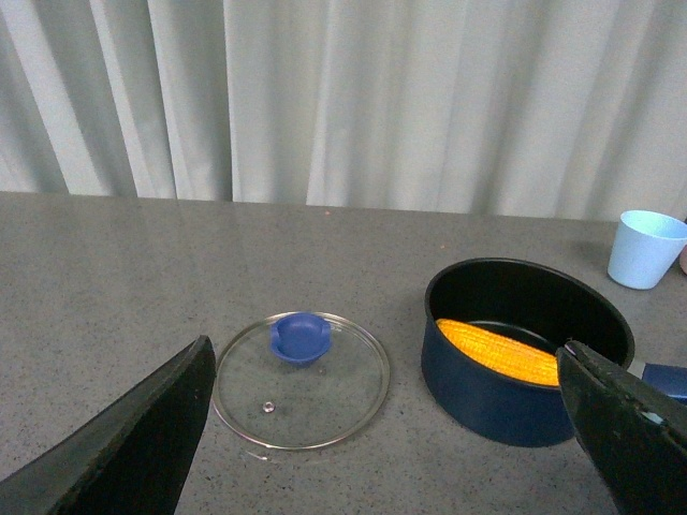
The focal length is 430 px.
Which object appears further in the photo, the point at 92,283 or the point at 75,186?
the point at 75,186

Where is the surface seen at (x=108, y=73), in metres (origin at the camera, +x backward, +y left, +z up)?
(-0.626, 0.345, 0.281)

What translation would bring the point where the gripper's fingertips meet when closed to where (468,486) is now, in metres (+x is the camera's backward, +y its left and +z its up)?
(-0.218, -0.086, -0.146)

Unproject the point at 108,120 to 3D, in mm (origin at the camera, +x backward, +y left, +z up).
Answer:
(-708, 390, 239)

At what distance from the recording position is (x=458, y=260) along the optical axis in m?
0.598

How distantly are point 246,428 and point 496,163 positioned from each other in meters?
0.566

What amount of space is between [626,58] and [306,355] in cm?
61.3

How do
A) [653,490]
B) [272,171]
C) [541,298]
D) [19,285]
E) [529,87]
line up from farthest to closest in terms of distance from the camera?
[272,171]
[529,87]
[19,285]
[541,298]
[653,490]

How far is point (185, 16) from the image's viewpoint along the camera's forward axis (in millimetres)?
589

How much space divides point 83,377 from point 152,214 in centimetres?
37.1

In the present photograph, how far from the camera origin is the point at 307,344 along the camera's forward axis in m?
0.383

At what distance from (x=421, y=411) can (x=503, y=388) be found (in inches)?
3.57

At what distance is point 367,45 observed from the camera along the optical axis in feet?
2.000

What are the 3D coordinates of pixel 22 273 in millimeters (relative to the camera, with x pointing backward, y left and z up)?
(-557, 421, -12)

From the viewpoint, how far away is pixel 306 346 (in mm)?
383

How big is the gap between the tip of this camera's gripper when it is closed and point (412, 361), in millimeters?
342

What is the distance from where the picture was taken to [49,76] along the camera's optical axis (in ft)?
2.110

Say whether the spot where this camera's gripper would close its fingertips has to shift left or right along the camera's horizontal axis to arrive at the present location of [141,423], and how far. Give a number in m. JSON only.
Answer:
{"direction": "left", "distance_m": 0.042}

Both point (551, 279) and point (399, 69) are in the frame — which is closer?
point (551, 279)

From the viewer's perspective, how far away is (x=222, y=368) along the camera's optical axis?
0.414m

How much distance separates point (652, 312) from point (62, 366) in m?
0.654

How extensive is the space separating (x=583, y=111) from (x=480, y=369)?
0.501 m

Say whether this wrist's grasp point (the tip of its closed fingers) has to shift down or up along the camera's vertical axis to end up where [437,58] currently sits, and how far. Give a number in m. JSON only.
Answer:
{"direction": "up", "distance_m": 0.308}

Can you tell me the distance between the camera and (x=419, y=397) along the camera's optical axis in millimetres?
390

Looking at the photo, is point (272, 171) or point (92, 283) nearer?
point (92, 283)

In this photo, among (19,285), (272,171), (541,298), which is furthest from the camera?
(272,171)

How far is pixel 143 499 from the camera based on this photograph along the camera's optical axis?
0.072 m
